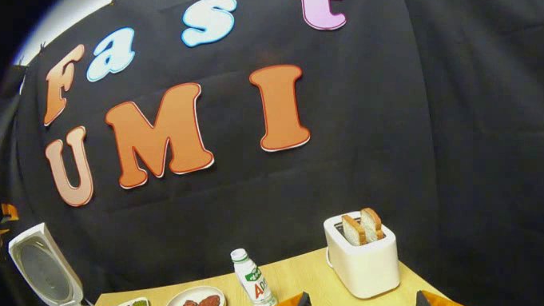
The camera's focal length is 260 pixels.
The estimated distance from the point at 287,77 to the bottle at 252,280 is 67 cm.
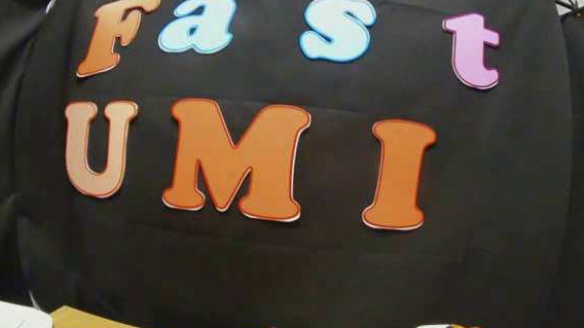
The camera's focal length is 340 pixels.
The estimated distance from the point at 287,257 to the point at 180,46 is 68 cm.
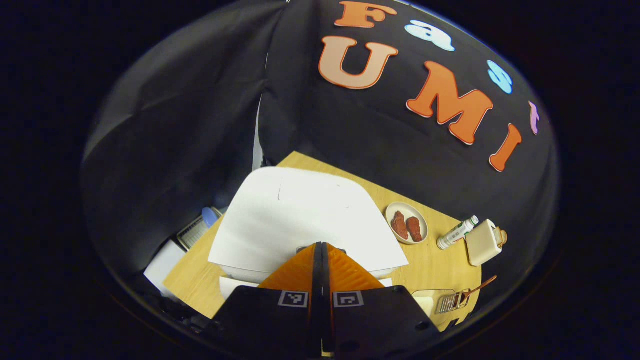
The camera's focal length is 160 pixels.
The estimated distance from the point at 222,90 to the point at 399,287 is 80 cm.
